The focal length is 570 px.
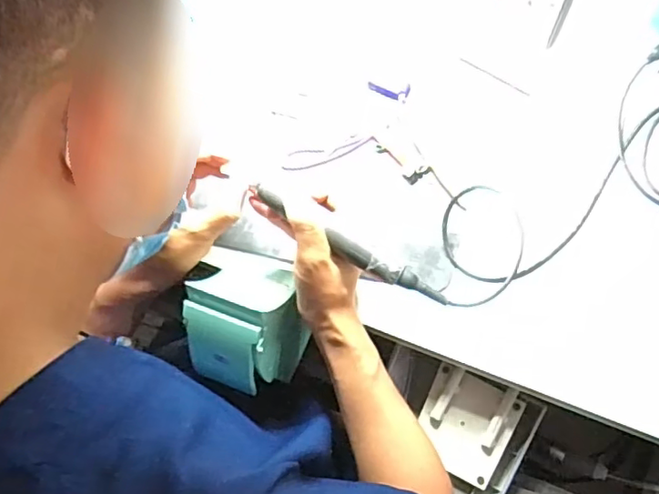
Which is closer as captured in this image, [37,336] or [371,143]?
[37,336]

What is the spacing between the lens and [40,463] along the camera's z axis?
296 mm

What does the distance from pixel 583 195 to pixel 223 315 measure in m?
0.371

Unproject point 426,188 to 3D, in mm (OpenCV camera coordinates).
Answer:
(105, -58, 599)

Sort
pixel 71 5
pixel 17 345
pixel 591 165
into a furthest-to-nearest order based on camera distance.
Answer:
1. pixel 591 165
2. pixel 17 345
3. pixel 71 5

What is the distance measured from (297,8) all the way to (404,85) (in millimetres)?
152

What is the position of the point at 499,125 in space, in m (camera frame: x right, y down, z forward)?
(0.184, -0.126, 0.606)

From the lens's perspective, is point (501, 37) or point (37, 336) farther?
point (501, 37)

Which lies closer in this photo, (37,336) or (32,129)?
(32,129)

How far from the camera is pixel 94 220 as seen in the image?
337 mm

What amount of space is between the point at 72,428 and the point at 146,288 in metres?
0.265

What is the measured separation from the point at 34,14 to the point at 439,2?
50.0 centimetres

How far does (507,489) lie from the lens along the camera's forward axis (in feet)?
1.770

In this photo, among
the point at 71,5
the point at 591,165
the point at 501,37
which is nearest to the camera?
the point at 71,5

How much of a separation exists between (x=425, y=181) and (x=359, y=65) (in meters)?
0.159

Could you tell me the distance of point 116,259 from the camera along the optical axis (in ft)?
1.183

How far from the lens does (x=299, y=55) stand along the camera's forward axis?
2.238 feet

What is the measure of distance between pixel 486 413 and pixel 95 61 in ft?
1.482

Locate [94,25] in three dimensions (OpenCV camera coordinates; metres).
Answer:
(-0.099, -0.095, 0.296)

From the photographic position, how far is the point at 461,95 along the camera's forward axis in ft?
2.059

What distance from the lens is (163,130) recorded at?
34.2cm

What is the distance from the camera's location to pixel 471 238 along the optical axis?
1.859ft

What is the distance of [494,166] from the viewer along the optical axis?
1.935 ft
